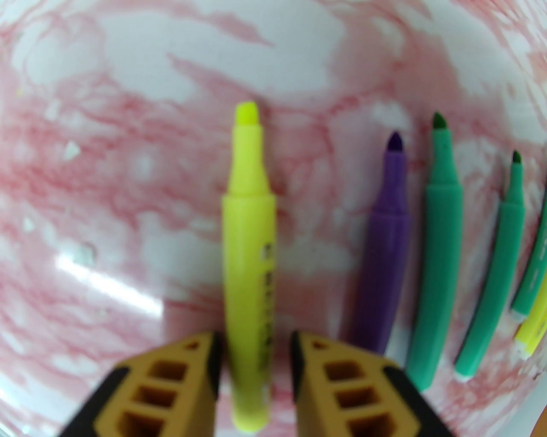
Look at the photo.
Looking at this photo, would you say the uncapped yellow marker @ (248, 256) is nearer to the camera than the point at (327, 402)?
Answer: no
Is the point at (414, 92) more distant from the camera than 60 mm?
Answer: yes
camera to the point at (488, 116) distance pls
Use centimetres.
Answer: 9.1 cm
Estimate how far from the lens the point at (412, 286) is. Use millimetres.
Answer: 97 mm
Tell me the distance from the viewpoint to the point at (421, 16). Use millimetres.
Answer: 83 mm
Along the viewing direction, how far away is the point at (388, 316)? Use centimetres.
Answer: 8.4 cm
